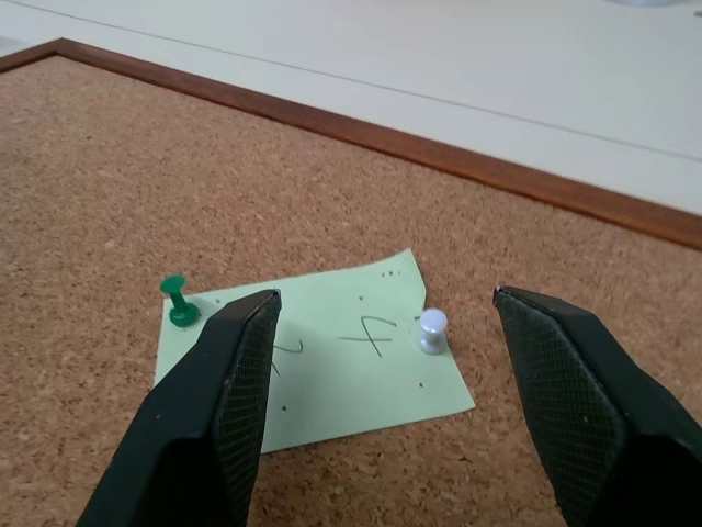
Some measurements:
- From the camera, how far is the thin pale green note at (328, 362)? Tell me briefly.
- About 11.0 centimetres from the camera.
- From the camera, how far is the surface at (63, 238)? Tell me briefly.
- About 14.4 centimetres from the camera.
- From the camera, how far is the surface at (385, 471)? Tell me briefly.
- About 9.1 centimetres from the camera.
